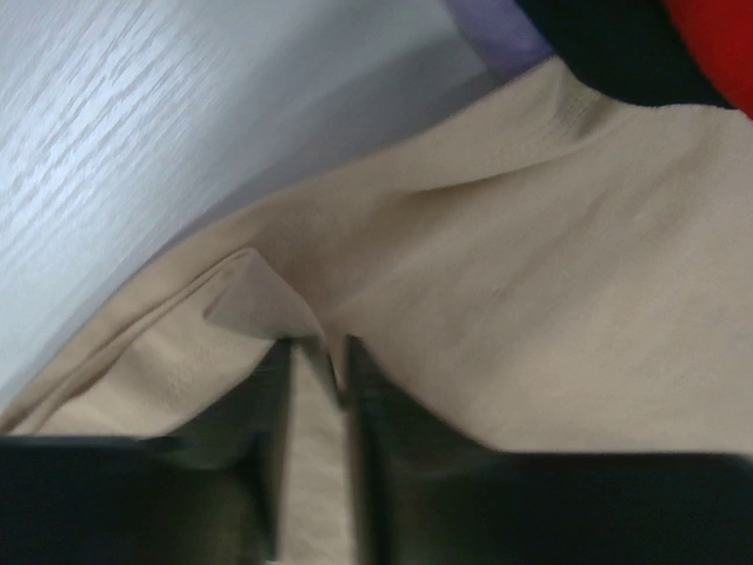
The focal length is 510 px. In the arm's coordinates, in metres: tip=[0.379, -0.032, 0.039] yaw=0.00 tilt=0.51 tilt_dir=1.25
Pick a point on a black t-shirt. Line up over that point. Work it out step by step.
Black t-shirt: pixel (615, 48)
Spot straight below the gripper: (308, 316)
Error right in the picture ~ 0.054 m
Error up in the picture ~ 0.081 m
Picture right, in the arm's axes = (cos(yaw), sin(yaw)) = (cos(0.00), sin(0.00)) = (1.000, 0.000)
Picture up, in the arm's axes = (-sin(yaw), cos(yaw)) = (0.000, 1.000)
Move = error right * picture right + error up * picture up = 0.054 * (1.000, 0.000) + 0.081 * (0.000, 1.000) = (0.054, 0.081) m
Goal = tip + move = (0.379, -0.032) + (0.054, 0.081) = (0.433, 0.049) m
Distance to move = sqrt(0.054**2 + 0.081**2) = 0.097 m
Lined up to begin with (within 0.02 m)? 0.097 >= 0.02, so no
